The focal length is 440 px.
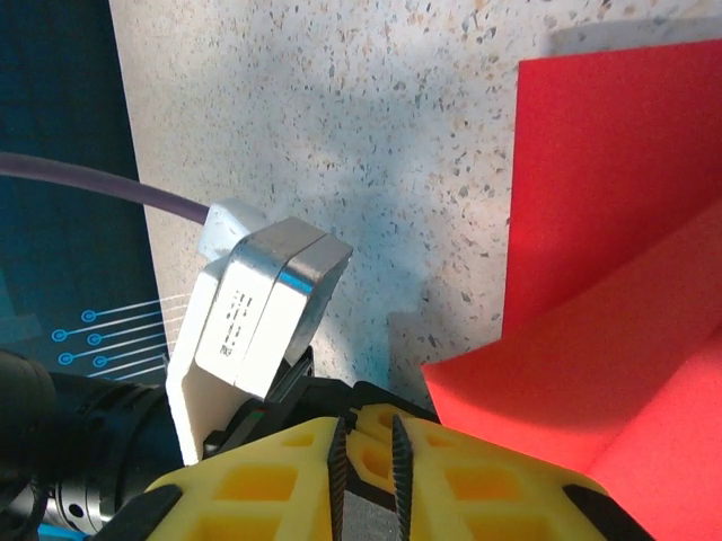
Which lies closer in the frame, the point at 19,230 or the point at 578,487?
the point at 578,487

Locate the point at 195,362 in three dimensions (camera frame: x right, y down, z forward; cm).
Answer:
(-4.6, 2.4, 12.0)

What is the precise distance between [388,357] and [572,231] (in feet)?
0.340

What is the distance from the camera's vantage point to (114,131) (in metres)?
0.572

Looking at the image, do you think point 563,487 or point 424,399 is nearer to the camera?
point 563,487

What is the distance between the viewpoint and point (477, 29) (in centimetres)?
12.5

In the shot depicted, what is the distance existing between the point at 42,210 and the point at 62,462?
522 mm

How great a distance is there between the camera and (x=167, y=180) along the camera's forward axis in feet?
1.464

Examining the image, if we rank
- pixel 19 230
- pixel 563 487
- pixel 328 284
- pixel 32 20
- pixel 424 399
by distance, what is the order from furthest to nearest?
pixel 19 230
pixel 32 20
pixel 424 399
pixel 328 284
pixel 563 487

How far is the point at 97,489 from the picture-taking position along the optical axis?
0.147 m

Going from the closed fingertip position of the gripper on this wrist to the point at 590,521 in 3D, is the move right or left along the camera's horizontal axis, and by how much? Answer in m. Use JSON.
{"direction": "right", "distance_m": 0.027}

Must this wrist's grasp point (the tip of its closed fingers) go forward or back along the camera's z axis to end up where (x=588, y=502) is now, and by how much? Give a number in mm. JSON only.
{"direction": "back", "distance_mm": 35}

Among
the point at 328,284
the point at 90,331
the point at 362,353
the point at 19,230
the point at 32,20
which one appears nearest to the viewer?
the point at 328,284

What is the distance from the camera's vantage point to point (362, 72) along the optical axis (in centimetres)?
16.9

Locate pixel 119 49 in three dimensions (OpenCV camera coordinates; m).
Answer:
(-0.284, -0.264, 0.509)

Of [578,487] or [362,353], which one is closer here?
[578,487]

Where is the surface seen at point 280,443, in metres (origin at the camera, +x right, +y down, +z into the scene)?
(-0.014, 0.029, 0.076)

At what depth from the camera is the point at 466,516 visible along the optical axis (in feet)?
0.182

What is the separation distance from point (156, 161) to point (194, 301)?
419 millimetres

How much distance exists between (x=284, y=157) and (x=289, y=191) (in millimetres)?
18

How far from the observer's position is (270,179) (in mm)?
253

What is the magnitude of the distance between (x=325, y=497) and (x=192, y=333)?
6.7 cm

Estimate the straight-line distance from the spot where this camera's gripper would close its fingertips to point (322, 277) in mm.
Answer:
41

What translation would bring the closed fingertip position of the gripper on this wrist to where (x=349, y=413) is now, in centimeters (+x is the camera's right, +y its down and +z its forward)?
(-0.6, 1.3, 6.0)

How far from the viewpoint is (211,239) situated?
0.151 m

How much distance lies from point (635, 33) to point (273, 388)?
121 mm

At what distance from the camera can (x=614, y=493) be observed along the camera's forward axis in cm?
11.5
